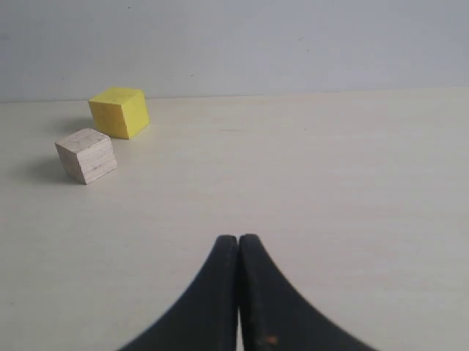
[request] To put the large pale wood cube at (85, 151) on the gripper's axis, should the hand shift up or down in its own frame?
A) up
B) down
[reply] B) down
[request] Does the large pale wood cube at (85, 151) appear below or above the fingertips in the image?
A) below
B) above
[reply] B) above
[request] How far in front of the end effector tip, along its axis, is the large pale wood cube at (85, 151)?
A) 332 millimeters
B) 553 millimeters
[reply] A) 332 millimeters
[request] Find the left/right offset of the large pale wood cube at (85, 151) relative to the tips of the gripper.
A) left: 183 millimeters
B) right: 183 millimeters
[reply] A) left: 183 millimeters
